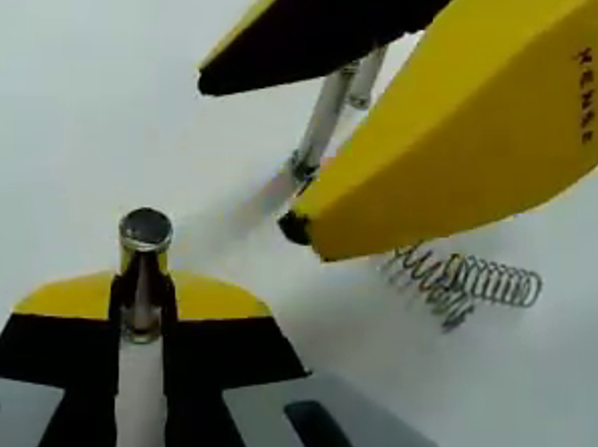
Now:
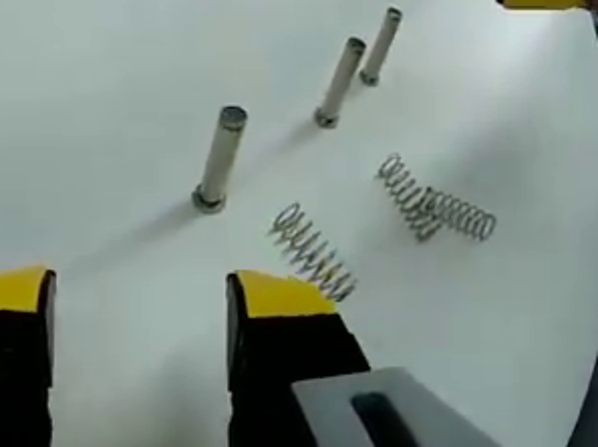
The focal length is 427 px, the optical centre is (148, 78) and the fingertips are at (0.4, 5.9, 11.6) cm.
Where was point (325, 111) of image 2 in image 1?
[306, 161]
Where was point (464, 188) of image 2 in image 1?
[498, 252]
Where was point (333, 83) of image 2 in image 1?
[310, 118]
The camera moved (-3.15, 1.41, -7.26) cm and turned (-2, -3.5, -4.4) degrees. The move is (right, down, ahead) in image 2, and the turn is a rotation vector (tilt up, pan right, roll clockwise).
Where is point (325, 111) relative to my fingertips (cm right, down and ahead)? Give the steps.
Match in image 1: (306, 161)
Lens distortion: small
Without the rotation = (306, 161) rotated by (2, 3.5, 4.4) degrees = (329, 161)
Shift in y = 161 - 111 = 50 px
Pixels from centre = 161 - 78 = 83 px
Depth = (focal length * move down - pixels from centre * move ahead) / shift = (427 * 1.41 - 83 * (-7.26)) / 50 = (602.07 - (-602.58)) / 50 = 1204.65 / 50 = 24.1 cm
Right of the camera: about 10.6 cm
Down from the camera: about 2.0 cm
Offset = (right, down, depth) - fingertips = (10.6, 2.0, 24.1) - (0.4, 5.9, 11.6) = (10.2, -3.9, 12.5) cm
Between the fingers? no
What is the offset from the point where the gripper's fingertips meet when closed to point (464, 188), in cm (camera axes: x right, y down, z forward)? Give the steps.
Match in image 1: (498, 252)
Lens distortion: too large to triangulate
Depth: about 20.8 cm
Right of the camera: about 19.9 cm
Down from the camera: about 6.9 cm
Offset = (right, down, depth) - fingertips = (19.9, 6.9, 20.8) - (0.4, 5.9, 11.6) = (19.5, 1.0, 9.2) cm
Between the fingers? no
